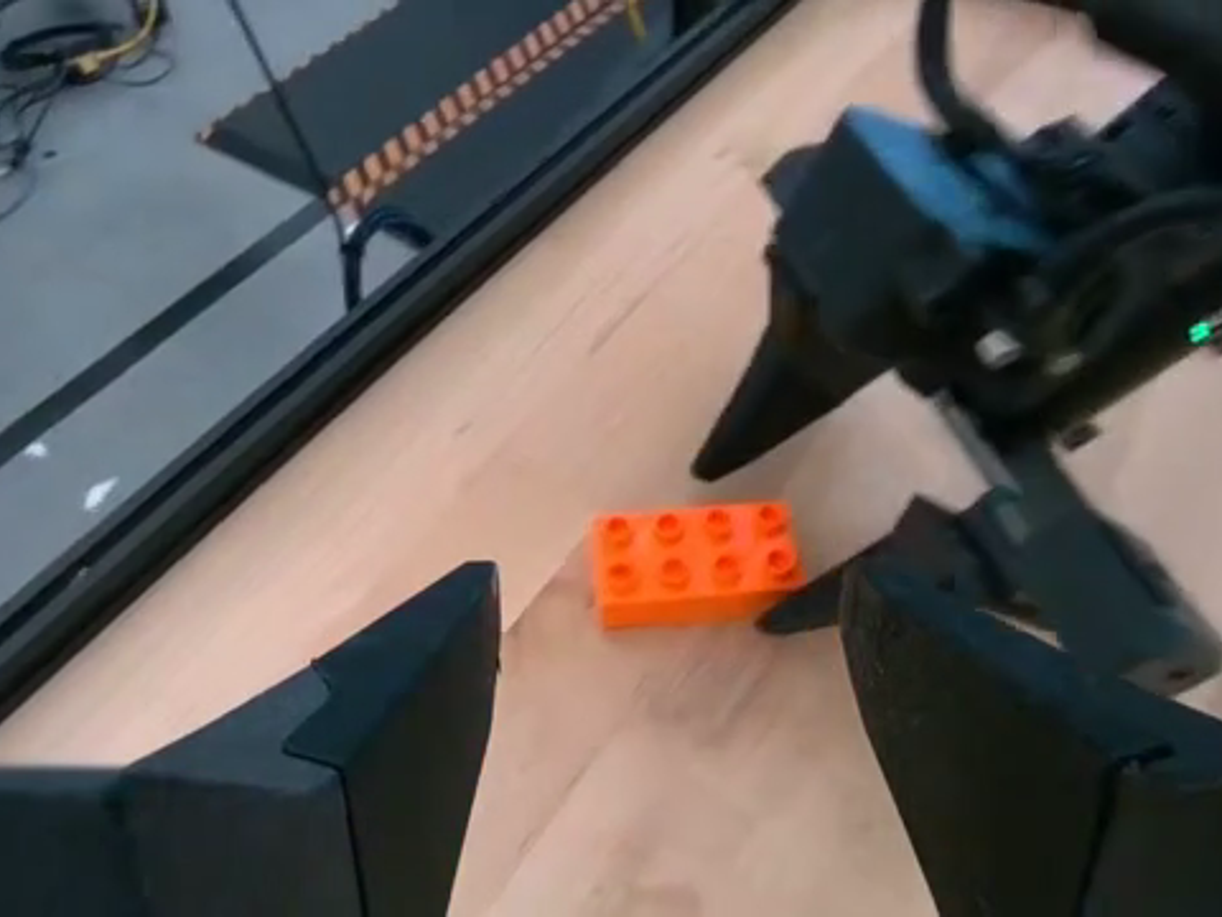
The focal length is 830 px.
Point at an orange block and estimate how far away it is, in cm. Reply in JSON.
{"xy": [698, 564], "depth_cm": 25.6}
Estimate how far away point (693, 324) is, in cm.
33.8
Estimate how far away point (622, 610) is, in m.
0.256
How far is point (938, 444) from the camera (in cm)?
29.9
